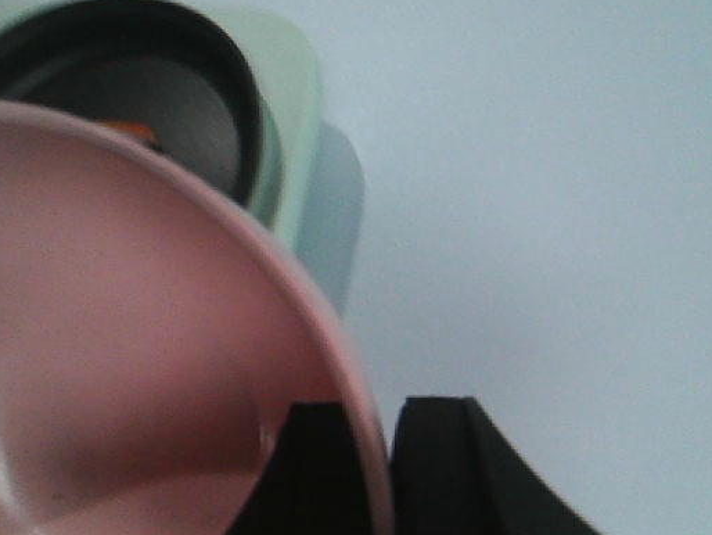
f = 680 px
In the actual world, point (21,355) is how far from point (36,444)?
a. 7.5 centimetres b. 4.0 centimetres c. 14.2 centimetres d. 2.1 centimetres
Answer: d
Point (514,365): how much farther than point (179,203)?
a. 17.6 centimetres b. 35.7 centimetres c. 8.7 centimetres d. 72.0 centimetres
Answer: a
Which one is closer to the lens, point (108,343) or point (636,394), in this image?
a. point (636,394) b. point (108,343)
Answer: b
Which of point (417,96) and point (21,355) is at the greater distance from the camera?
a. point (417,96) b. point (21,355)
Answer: a
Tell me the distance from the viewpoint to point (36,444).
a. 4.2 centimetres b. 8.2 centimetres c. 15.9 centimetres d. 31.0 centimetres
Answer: c
